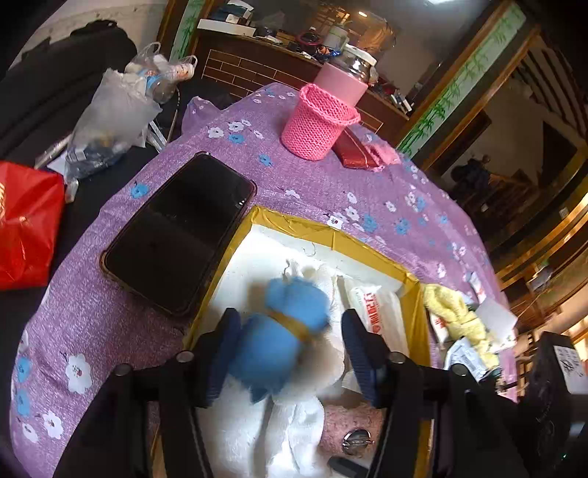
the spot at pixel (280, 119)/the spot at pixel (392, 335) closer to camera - the spot at pixel (392, 335)
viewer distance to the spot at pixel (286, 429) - 11 centimeters
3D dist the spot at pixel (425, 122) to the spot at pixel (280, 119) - 116 centimeters
